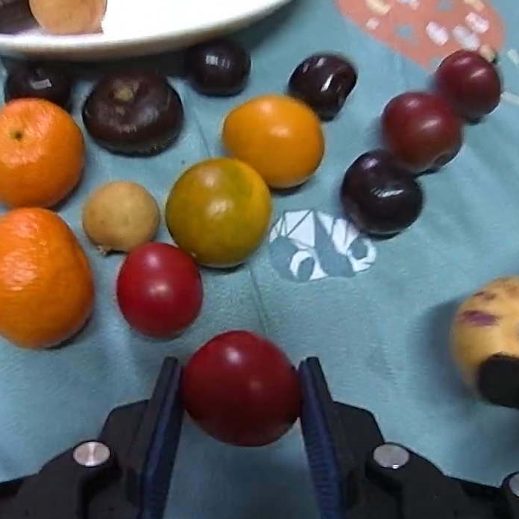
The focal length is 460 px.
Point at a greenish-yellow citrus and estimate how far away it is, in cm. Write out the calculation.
Pixel: (217, 212)
Endpoints: (184, 250), (257, 171)
Size in pixels = sqrt((257 - 184)^2 + (250 - 171)^2) = 108 px
Real size ≈ 3.9 cm
Distance from the camera = focal length * real size / size in pixels = 460 * 3.9 / 108 = 16.6 cm
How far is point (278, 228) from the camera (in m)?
0.188
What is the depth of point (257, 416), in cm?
10.7
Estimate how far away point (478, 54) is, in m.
0.213
